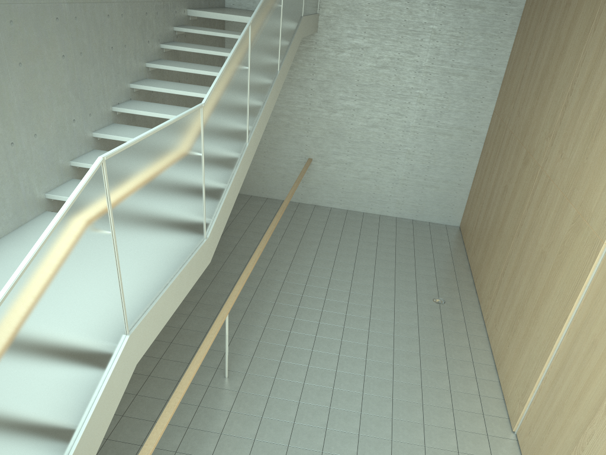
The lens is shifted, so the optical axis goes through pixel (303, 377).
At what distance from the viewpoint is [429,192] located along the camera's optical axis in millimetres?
9508

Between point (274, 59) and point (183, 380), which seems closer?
point (183, 380)

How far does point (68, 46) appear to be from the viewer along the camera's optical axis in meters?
4.45

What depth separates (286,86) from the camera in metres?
8.82

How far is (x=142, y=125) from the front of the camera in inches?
240

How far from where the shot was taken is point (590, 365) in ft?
12.6

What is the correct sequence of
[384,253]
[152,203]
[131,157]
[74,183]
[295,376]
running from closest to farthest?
[131,157], [152,203], [74,183], [295,376], [384,253]

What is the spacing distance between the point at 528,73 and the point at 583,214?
3.75 metres

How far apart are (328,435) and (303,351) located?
140 centimetres

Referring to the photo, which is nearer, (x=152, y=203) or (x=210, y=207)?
(x=152, y=203)

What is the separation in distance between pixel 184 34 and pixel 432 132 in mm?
4423

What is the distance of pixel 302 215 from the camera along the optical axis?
947cm

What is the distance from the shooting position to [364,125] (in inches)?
354

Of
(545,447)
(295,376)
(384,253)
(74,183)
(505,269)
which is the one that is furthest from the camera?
(384,253)

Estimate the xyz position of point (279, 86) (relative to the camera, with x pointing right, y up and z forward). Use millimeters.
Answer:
(-282, 3510, 6064)

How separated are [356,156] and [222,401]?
20.8 feet

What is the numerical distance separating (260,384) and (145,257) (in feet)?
8.14

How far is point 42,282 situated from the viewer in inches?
83.0

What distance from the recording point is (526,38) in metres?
7.24

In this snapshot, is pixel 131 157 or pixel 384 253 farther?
pixel 384 253

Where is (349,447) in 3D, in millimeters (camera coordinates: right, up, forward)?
(440, -657, 4763)

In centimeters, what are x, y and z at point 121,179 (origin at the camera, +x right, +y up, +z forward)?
(-95, 104, 263)

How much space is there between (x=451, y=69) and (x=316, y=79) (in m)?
2.25
